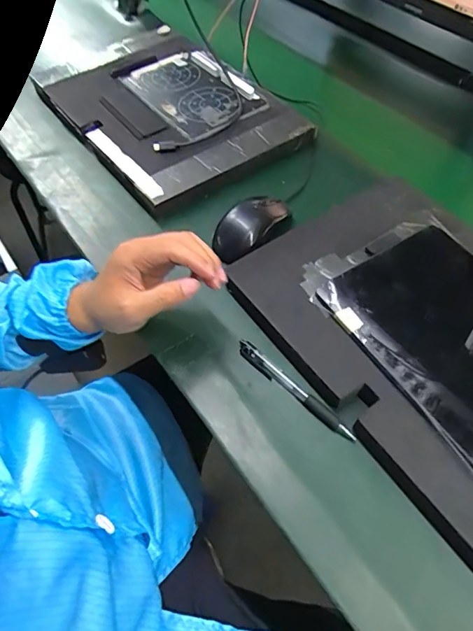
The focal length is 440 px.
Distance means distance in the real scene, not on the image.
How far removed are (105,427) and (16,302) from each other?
21.9 centimetres

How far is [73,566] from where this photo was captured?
31.1 centimetres

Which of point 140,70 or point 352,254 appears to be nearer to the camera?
point 352,254

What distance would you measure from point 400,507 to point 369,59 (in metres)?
0.777

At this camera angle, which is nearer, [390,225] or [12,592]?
[12,592]

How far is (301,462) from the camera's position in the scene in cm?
37.5

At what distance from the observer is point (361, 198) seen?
53.9 cm

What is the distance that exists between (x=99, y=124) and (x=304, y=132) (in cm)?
28.2

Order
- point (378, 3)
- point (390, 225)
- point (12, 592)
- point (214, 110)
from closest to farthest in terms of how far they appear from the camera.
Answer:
point (12, 592) < point (390, 225) < point (214, 110) < point (378, 3)

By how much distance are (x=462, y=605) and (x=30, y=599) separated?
0.297 m

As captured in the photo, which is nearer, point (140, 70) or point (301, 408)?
point (301, 408)

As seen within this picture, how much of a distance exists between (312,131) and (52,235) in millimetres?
1110

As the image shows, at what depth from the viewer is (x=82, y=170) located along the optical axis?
59.6 cm

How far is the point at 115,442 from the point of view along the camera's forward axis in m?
0.552

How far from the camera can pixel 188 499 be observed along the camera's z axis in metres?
0.563

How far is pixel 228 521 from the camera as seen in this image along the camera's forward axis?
3.384ft

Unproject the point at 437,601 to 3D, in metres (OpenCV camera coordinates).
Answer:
(0.146, 0.207, 0.316)

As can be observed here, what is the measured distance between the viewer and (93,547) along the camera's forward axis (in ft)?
1.090

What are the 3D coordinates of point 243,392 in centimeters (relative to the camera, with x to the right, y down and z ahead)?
(0.6, 7.3, 41.2)

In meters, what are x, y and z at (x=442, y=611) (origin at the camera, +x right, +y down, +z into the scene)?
(0.148, 0.212, 0.313)

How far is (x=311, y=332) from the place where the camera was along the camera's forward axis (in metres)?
0.416

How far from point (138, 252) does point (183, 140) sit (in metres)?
0.277

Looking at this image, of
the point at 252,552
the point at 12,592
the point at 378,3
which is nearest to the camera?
the point at 12,592
